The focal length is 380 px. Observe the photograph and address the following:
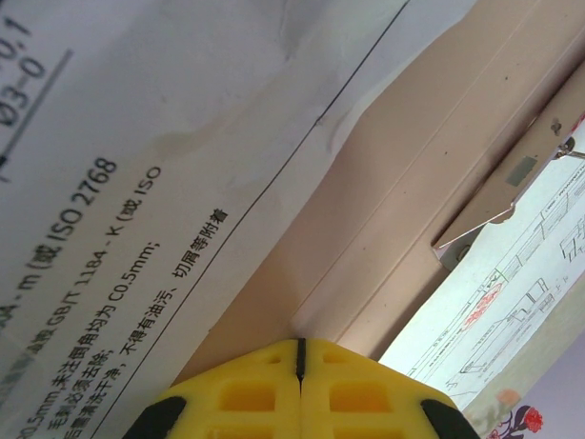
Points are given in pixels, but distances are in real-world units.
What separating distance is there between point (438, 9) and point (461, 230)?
6.0cm

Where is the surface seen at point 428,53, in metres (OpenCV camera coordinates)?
(0.024, -0.029, 0.066)

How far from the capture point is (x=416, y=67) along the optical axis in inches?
2.60

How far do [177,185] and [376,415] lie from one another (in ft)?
0.154

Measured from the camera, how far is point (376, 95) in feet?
0.209

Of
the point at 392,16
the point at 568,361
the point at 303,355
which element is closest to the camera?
the point at 392,16

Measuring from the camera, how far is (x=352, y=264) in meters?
0.087

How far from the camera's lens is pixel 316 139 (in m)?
0.062

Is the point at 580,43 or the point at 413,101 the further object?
the point at 580,43

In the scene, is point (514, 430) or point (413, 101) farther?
point (514, 430)

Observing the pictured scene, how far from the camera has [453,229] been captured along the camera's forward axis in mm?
104

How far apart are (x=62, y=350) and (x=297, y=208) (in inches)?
1.71

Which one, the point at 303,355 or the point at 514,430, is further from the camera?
the point at 514,430

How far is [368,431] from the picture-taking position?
0.188 feet

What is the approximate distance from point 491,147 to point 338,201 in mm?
50

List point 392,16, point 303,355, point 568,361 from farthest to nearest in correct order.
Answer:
point 568,361 > point 303,355 > point 392,16

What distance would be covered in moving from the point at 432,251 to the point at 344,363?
0.047 m

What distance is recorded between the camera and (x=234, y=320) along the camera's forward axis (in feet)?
0.243

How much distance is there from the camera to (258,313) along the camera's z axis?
0.253ft

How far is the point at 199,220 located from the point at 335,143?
2.6 cm

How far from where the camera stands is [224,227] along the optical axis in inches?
2.39

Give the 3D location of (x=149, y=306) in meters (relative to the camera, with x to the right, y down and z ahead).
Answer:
(-0.023, 0.014, 0.060)

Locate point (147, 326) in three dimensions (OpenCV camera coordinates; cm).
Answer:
(-2.4, 1.8, 6.2)
